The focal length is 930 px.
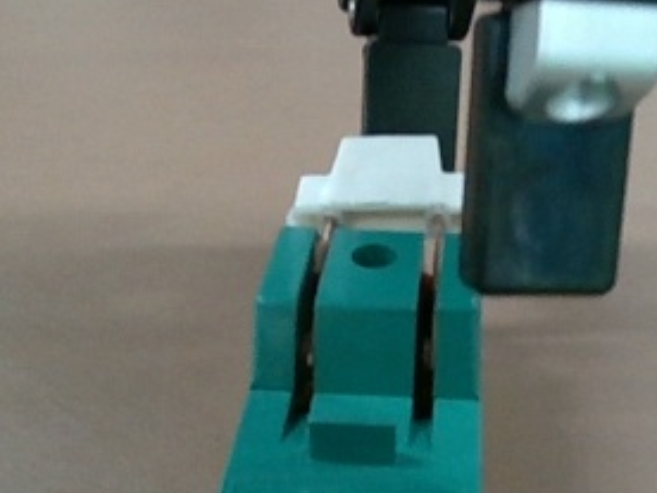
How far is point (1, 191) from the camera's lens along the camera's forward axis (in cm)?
31.3

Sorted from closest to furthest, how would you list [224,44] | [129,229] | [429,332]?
1. [429,332]
2. [129,229]
3. [224,44]

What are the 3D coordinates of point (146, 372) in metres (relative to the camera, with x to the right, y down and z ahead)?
(-0.044, 0.031, 0.226)

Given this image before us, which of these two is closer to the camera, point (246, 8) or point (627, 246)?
point (627, 246)

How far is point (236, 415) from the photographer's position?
0.691ft

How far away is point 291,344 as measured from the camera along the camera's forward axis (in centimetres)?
16.6

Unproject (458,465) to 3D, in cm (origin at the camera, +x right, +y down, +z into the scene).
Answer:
(2.1, 3.6, 14.9)

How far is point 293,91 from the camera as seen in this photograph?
377 mm

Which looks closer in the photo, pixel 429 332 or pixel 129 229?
pixel 429 332

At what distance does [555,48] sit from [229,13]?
1.212ft

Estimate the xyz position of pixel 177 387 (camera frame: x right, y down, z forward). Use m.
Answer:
(-0.036, 0.034, 0.221)

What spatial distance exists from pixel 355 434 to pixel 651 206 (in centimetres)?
17.3

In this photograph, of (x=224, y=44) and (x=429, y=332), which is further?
(x=224, y=44)

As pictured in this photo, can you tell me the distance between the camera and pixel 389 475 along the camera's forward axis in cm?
14.8

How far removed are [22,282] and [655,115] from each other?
231mm

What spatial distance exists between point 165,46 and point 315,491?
318 mm

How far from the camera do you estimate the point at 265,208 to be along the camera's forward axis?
29.6cm

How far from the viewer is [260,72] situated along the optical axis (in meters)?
0.396

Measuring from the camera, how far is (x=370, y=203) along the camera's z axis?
19.1 cm

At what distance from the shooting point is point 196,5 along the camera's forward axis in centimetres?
48.0

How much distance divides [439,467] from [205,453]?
7.0 centimetres

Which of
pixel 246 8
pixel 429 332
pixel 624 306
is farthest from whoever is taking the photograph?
pixel 246 8

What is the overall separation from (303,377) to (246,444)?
0.020 m
